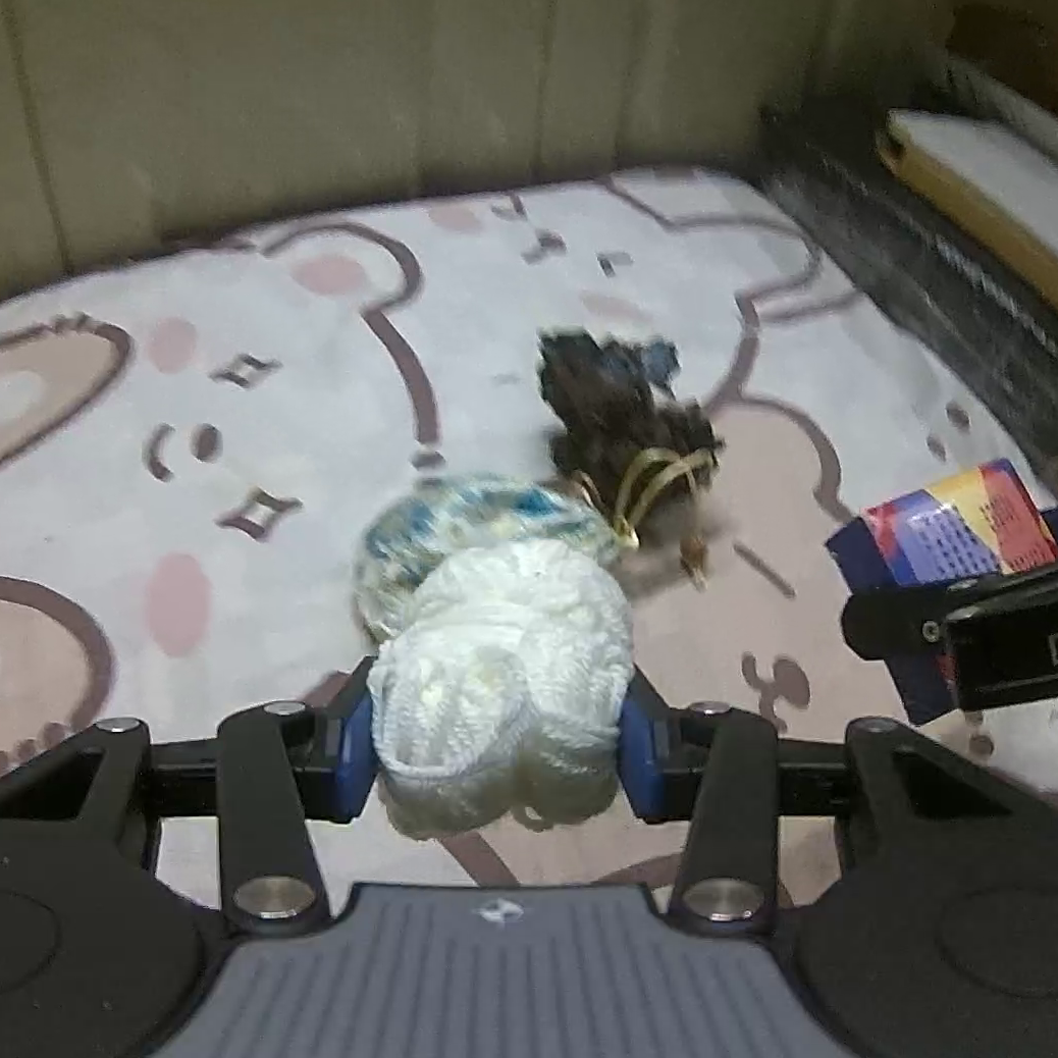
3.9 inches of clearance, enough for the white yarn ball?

Yep.

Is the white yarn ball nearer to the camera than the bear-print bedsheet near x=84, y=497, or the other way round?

The white yarn ball.

